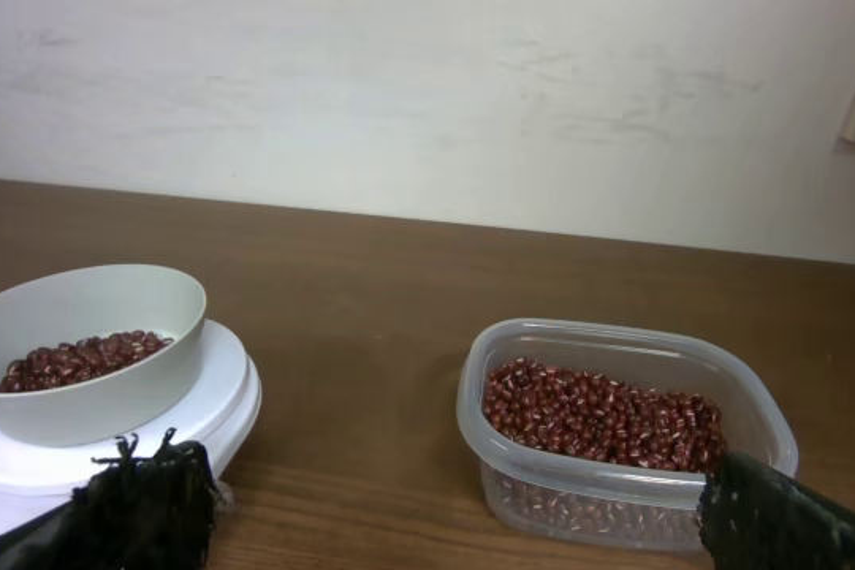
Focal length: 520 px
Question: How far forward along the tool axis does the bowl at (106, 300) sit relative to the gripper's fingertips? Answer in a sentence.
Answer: Projected onto the approach axis, the distance from the fingertips to the bowl at (106, 300) comes to 21.1 cm.

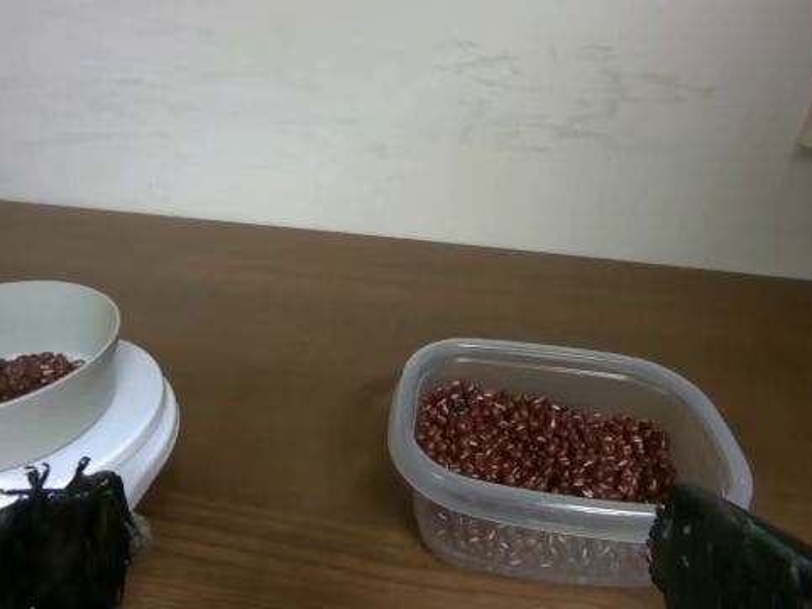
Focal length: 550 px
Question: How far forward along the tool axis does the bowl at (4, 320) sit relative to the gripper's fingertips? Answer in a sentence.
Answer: Projected onto the approach axis, the distance from the fingertips to the bowl at (4, 320) comes to 20.8 cm.

